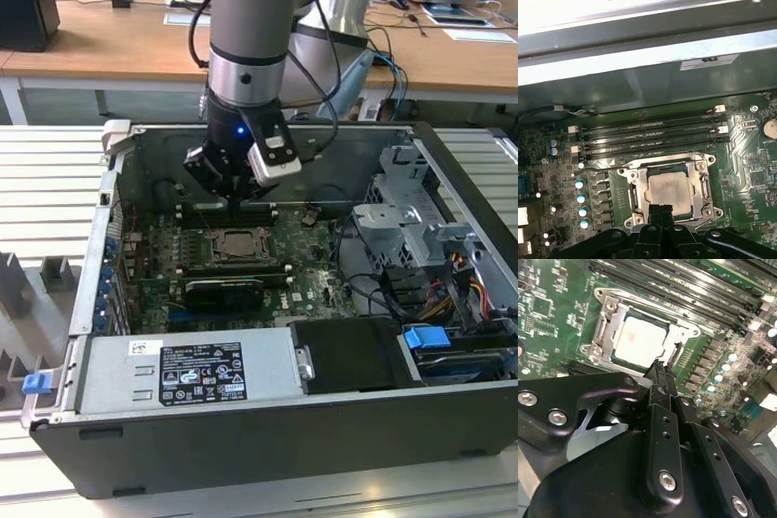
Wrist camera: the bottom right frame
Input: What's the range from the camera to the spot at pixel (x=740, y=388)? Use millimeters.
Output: In this image, the depth of the spot at pixel (x=740, y=388) is roughly 243 mm.
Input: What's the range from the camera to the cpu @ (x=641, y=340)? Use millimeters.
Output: In this image, the depth of the cpu @ (x=641, y=340) is roughly 199 mm.
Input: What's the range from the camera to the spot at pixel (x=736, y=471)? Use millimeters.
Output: In this image, the depth of the spot at pixel (x=736, y=471) is roughly 98 mm.
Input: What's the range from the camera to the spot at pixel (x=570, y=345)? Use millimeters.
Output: In this image, the depth of the spot at pixel (x=570, y=345) is roughly 208 mm.
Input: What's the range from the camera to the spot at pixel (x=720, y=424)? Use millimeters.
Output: In this image, the depth of the spot at pixel (x=720, y=424) is roughly 119 mm.
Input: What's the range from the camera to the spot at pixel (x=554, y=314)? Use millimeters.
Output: In this image, the depth of the spot at pixel (x=554, y=314) is roughly 192 mm.
